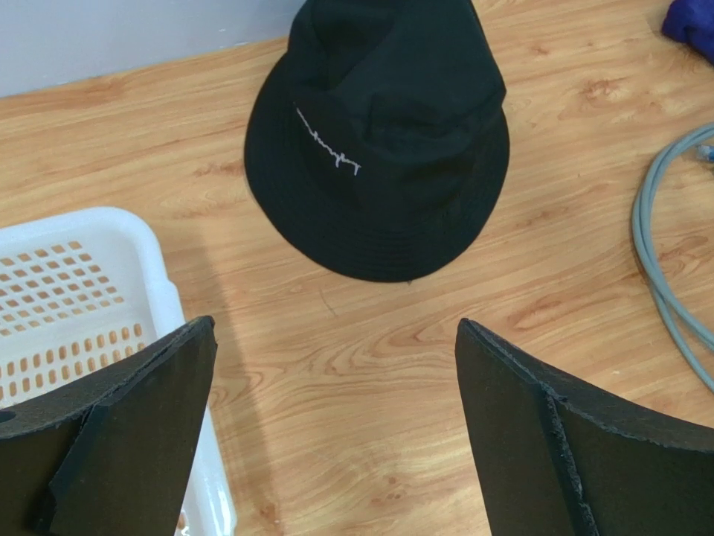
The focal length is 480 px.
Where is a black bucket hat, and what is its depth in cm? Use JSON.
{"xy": [378, 140], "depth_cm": 32.2}
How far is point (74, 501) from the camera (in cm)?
7.1
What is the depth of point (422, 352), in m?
0.39
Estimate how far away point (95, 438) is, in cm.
7.7
